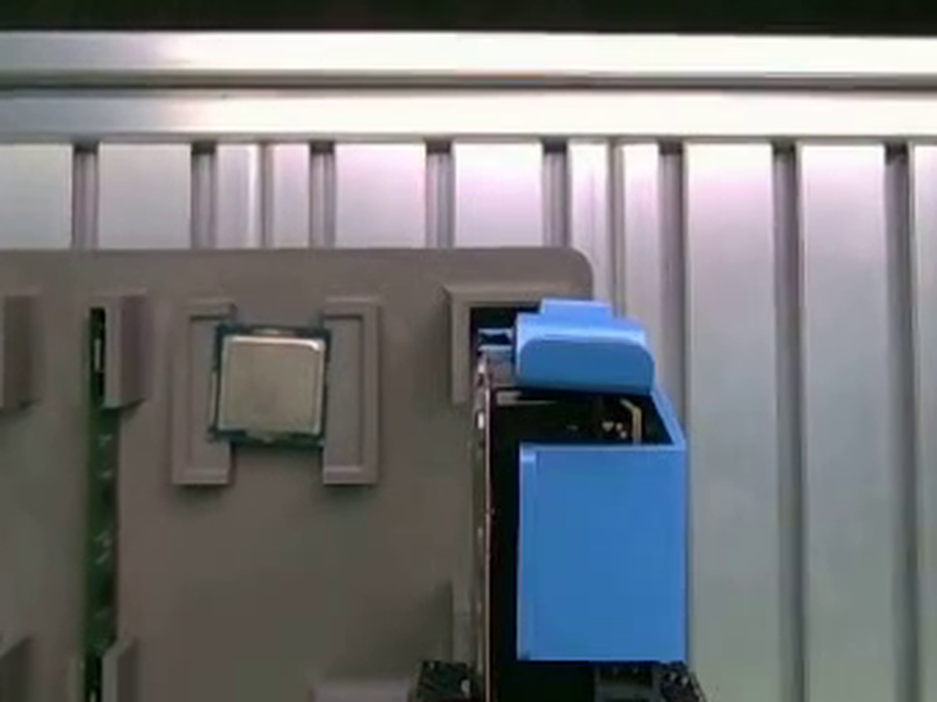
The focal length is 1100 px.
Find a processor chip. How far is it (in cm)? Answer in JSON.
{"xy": [269, 399], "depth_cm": 34.3}
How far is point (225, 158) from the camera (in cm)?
36.6
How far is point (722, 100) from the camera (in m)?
0.376
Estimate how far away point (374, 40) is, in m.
0.370
